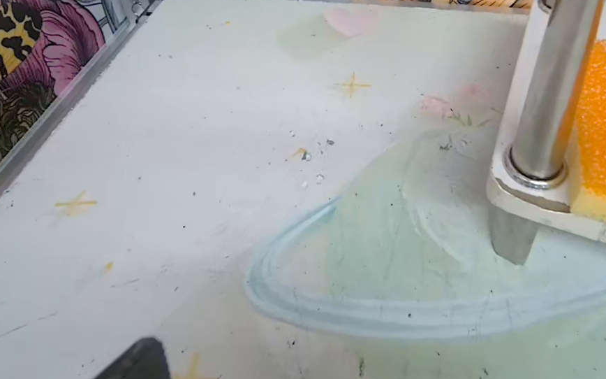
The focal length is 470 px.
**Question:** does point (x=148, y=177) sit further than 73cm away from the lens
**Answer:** No.

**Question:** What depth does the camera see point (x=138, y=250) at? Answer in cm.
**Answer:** 30.0cm.

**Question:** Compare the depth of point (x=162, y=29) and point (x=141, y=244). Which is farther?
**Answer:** Point (x=162, y=29).

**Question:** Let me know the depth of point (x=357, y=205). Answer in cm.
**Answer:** 29.9cm.

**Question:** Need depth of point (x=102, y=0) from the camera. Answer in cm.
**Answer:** 50.6cm.

